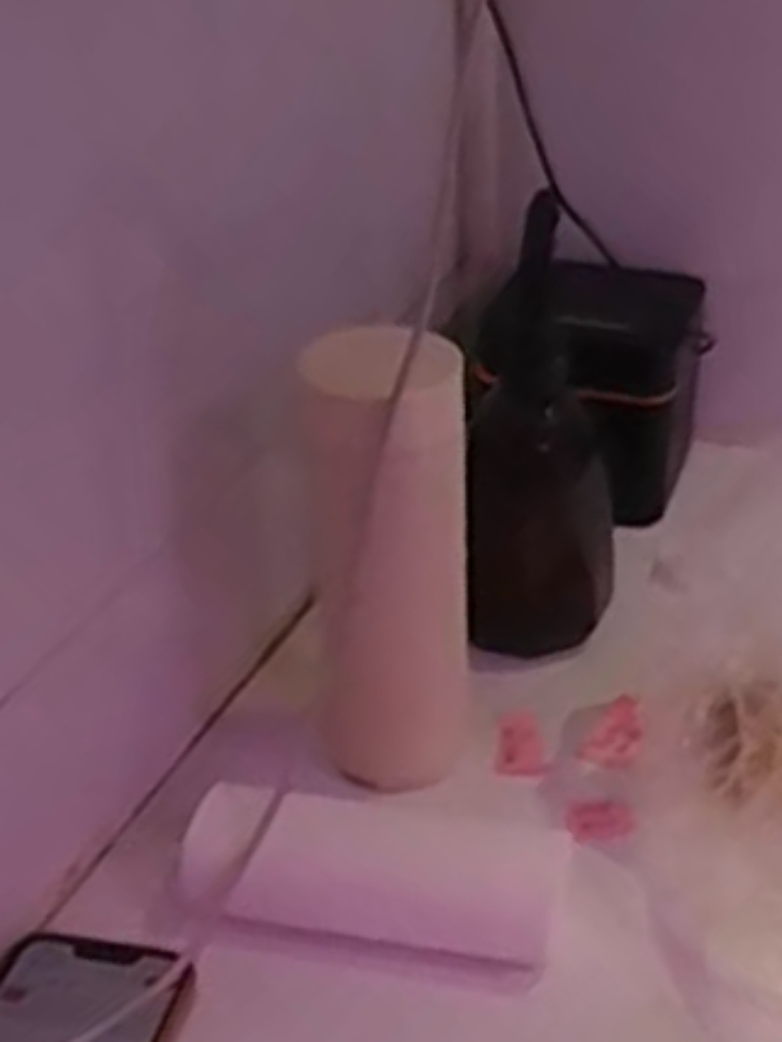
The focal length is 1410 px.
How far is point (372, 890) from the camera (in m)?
0.53
